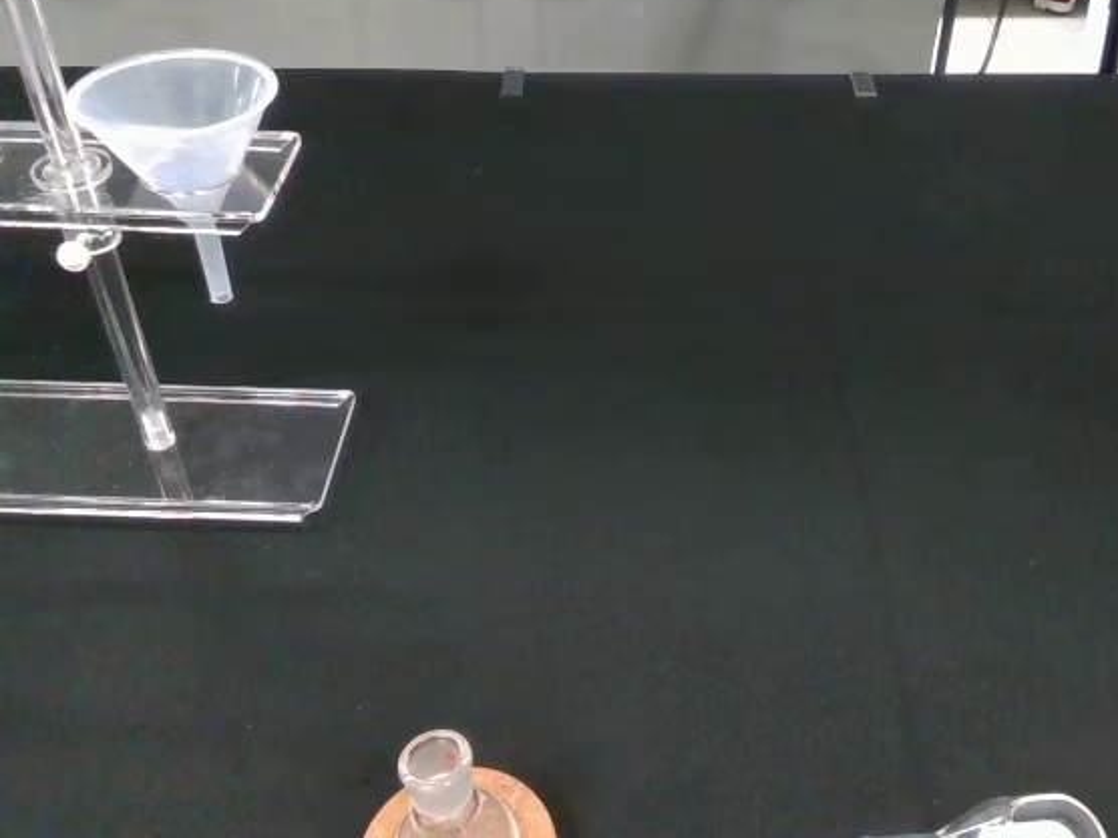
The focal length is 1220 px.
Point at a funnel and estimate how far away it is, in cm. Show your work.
Location: (173, 115)
Edge pixels: (91, 74), (246, 147)
Size in the image = sqrt((246 - 91)^2 + (147 - 74)^2) = 171 px
Actual size: about 7.9 cm
Distance from the camera = focal length * actual size / size in the image = 1220 * 7.9 / 171 = 56.4 cm
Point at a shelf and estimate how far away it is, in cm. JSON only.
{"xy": [141, 205], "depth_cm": 55.6}
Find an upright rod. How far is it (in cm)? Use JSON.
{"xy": [81, 216], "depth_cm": 55.2}
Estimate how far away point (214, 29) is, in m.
1.394
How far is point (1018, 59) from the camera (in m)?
1.525
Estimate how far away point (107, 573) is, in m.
0.630
